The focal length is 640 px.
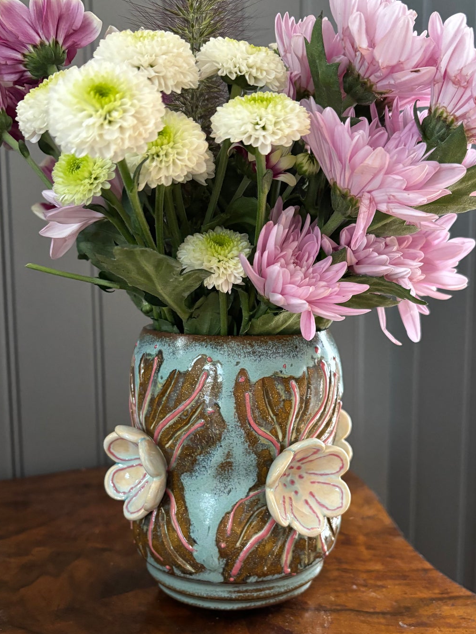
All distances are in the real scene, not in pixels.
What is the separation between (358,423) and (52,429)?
0.53 metres

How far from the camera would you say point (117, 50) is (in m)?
0.46

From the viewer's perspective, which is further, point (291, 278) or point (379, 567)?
point (379, 567)

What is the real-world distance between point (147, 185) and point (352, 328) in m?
0.70

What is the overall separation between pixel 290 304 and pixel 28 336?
0.65 m

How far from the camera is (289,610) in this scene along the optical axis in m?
0.58

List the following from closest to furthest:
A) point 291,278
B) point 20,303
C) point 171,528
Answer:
point 291,278
point 171,528
point 20,303

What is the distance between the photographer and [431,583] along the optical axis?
616 mm

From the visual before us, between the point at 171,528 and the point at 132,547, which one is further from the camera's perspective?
the point at 132,547

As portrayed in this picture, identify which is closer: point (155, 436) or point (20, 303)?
point (155, 436)

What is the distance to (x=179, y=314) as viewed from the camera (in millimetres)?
545

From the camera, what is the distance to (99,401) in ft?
3.42

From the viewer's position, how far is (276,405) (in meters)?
0.54

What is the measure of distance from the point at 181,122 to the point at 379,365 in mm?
798

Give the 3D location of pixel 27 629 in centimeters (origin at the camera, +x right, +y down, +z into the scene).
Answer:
(-19, 28, 56)

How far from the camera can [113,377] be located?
1049 mm

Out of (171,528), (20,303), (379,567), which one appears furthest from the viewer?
(20,303)

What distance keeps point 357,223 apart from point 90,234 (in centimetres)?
23

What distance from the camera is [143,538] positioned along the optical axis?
58 cm

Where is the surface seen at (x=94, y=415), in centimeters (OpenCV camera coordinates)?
(-23, 16, 104)

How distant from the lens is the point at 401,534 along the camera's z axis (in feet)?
2.42

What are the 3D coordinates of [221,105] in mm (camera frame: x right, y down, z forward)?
(-12, -172, 539)

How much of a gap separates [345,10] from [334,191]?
0.43 feet
